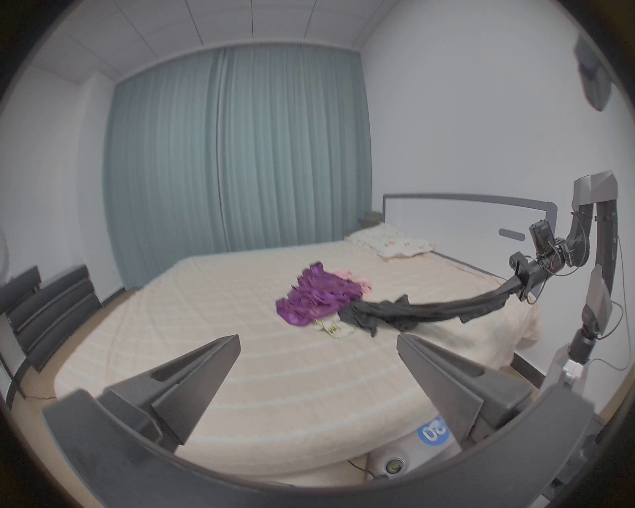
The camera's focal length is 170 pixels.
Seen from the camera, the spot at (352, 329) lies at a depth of 51.8cm.
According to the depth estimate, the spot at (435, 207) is 107.2cm from the camera.
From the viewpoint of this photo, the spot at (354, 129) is 170.0cm away.
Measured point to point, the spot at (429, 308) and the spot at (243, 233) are 176.4cm apart.
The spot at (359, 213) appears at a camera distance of 204.4cm.
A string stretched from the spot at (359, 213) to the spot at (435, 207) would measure 103.7cm.
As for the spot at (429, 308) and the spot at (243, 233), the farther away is the spot at (243, 233).
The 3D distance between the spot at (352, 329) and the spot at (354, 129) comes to 208.0cm.
